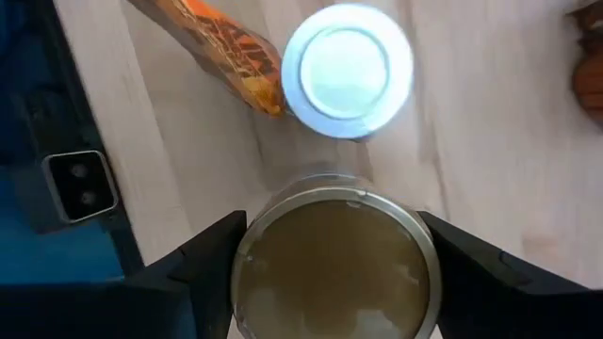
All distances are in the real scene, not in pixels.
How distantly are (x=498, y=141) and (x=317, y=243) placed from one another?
0.616 ft

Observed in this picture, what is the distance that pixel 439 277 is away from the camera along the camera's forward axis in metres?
0.079

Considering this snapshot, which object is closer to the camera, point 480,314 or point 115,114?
point 480,314

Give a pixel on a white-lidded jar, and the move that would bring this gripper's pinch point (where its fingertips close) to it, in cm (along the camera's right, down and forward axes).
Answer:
(348, 69), offset (0.5, -5.3, -0.6)

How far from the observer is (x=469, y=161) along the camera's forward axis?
211 mm

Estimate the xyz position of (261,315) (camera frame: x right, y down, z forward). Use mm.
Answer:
(-11, 39, 81)

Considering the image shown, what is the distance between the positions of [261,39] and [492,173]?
181 millimetres

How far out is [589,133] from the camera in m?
0.204

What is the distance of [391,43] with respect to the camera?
0.101 m

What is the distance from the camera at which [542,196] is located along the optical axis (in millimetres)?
212

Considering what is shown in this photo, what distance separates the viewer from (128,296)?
0.124 feet

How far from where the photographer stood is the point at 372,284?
79mm

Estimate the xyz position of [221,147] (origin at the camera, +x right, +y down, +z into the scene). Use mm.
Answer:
(-58, -17, 218)

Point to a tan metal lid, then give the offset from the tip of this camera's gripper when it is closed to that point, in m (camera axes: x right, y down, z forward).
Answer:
(335, 259), offset (-0.002, 0.004, -0.030)

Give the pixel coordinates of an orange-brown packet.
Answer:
(219,40)

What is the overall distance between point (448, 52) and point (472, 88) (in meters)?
0.029

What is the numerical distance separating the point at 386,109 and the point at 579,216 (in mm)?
205

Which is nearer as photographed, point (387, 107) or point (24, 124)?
point (387, 107)

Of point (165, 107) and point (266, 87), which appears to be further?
point (165, 107)

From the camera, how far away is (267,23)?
20.3 cm
